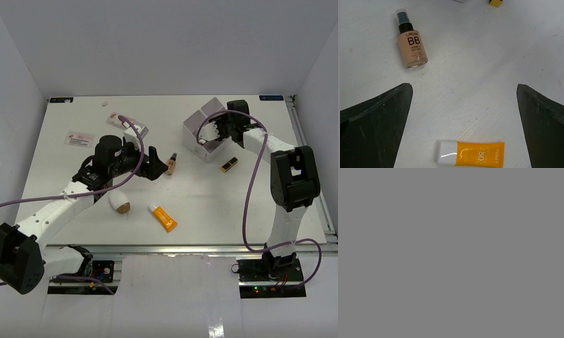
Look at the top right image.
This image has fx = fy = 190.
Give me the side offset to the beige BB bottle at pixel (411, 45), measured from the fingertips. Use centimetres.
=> It's 8.7 centimetres to the left.
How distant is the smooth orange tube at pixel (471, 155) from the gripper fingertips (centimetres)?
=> Something like 19.7 centimetres.
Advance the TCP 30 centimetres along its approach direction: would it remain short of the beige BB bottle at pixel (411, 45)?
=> Nope.
